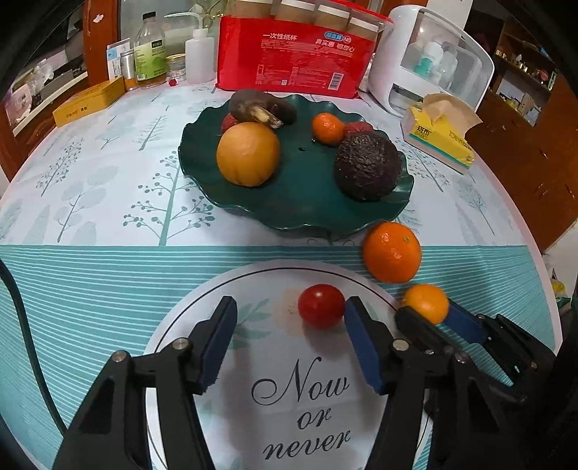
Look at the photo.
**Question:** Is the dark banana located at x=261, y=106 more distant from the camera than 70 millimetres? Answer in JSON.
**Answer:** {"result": true}

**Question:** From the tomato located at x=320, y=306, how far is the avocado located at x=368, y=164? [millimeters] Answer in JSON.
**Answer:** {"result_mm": 112}

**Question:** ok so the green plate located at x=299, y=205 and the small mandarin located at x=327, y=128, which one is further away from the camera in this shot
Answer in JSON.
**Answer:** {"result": "small mandarin"}

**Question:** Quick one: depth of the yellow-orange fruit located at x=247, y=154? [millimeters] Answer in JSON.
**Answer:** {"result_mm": 151}

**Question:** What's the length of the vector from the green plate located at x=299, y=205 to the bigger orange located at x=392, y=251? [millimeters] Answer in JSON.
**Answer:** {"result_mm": 81}

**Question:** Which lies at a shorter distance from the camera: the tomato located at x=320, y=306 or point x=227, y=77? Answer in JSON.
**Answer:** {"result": "tomato located at x=320, y=306"}

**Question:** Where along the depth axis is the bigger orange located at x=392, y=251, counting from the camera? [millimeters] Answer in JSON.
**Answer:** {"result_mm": 135}

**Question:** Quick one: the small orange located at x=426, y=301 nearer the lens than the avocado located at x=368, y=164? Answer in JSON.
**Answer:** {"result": true}

